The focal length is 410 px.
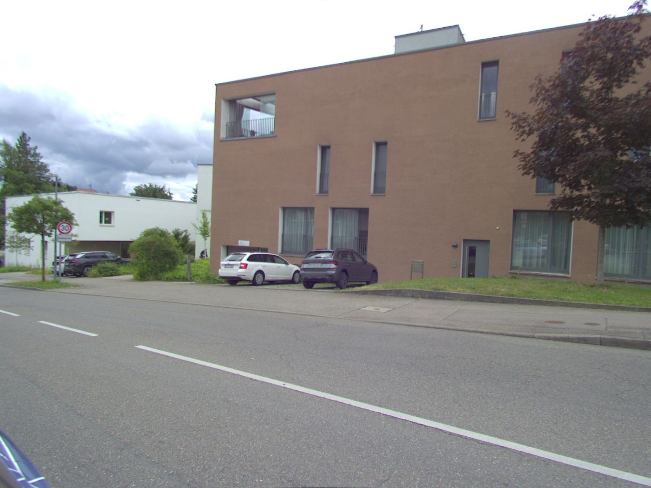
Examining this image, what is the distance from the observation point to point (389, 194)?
19727mm

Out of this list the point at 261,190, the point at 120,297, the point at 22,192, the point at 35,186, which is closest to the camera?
the point at 120,297

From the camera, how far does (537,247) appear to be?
17.4 meters

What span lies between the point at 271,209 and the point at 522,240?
12.8 m

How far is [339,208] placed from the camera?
2093 cm

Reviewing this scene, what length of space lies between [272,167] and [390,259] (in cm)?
848

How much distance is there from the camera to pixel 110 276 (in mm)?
26776

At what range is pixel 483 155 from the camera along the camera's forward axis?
58.4 feet

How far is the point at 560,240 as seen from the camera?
1705cm

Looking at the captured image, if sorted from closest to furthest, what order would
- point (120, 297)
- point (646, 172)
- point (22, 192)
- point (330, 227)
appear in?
1. point (646, 172)
2. point (120, 297)
3. point (330, 227)
4. point (22, 192)

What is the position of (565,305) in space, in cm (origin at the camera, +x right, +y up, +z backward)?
(577, -144, -977)

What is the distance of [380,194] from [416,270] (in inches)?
186

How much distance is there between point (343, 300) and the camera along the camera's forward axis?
44.1 ft

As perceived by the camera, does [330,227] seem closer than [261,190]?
Yes

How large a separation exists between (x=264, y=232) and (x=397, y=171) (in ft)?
27.2

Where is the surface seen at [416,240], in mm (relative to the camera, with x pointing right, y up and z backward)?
(4275, 159, -19170)

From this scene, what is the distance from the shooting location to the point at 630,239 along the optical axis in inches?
628

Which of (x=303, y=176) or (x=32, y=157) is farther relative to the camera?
(x=32, y=157)

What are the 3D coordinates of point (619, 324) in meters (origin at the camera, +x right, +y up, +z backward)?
(5.92, -1.57, -8.17)

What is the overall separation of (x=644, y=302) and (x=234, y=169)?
66.2ft

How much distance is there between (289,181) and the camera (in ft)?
73.2

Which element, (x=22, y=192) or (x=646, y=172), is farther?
(x=22, y=192)

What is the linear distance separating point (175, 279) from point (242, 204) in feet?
18.5
